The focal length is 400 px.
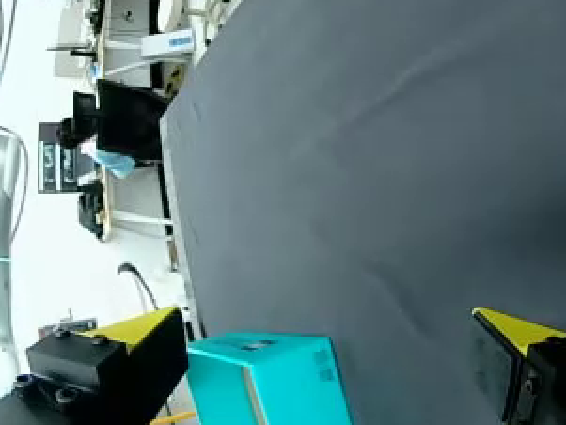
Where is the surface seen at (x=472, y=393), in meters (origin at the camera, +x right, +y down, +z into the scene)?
(0.207, 0.214, 0.383)

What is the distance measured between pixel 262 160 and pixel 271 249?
0.518 ft

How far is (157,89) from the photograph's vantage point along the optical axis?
3.474 m

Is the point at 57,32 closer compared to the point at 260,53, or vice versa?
the point at 260,53

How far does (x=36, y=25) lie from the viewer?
2.946 m

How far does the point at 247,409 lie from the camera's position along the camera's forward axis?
857mm

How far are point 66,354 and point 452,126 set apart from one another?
1.305 feet

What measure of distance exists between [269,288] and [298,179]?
22.6 centimetres

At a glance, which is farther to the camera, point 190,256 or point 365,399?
point 190,256

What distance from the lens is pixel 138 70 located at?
3.304 metres

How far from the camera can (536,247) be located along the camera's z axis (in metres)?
0.314

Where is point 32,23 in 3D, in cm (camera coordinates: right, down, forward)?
(-245.2, -167.6, 292.0)

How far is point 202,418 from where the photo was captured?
0.796 meters

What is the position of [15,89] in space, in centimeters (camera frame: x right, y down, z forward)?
(-237.8, -97.4, 278.7)

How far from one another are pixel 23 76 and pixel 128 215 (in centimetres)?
167.7

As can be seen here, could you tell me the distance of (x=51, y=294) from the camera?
2.665 m

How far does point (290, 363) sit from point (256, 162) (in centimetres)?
36.2

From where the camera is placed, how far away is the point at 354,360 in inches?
21.59

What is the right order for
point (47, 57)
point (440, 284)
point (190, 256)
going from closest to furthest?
point (440, 284) < point (190, 256) < point (47, 57)

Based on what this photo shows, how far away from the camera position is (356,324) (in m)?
0.537

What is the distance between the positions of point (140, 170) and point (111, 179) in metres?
0.721

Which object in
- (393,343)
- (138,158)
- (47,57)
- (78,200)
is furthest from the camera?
(47,57)

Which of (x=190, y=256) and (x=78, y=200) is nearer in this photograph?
(x=190, y=256)
